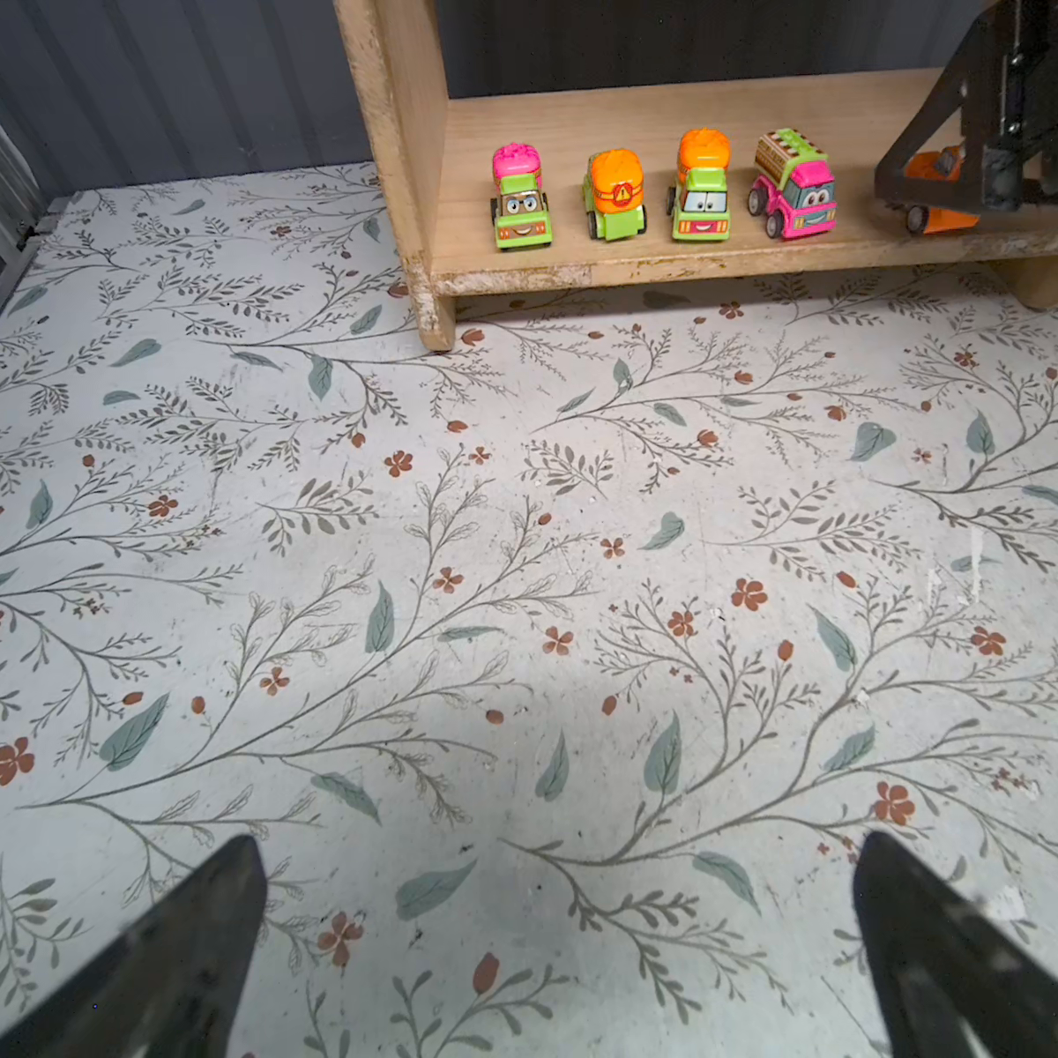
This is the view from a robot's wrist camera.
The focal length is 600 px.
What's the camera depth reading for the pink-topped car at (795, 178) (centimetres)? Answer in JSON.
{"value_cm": 30.2}
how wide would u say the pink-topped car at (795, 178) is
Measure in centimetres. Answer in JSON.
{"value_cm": 4.1}
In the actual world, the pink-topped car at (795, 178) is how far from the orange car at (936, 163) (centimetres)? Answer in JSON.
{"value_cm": 6.3}
